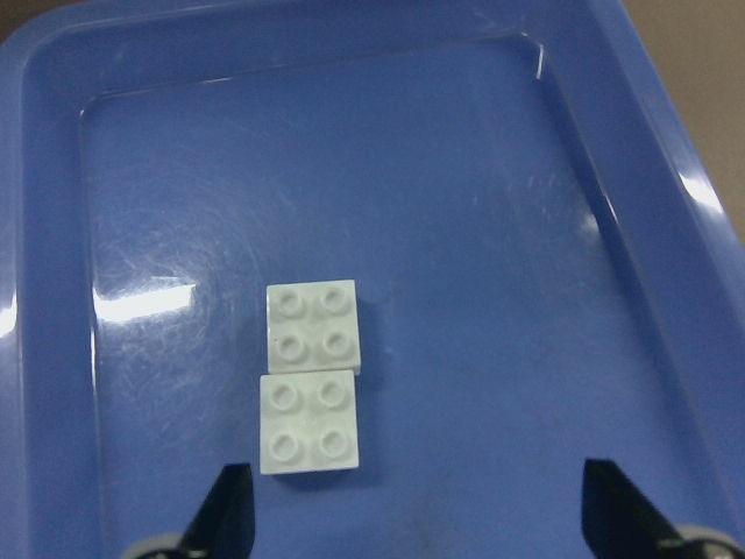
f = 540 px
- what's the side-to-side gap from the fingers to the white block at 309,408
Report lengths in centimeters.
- left 3.4 centimeters
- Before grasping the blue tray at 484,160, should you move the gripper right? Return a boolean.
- true
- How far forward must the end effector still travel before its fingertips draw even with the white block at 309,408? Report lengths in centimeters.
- approx. 2.3 centimeters
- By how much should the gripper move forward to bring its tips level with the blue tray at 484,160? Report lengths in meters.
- approx. 0.091 meters
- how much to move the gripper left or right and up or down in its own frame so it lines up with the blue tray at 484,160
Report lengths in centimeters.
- right 3.6 centimeters and up 10.1 centimeters
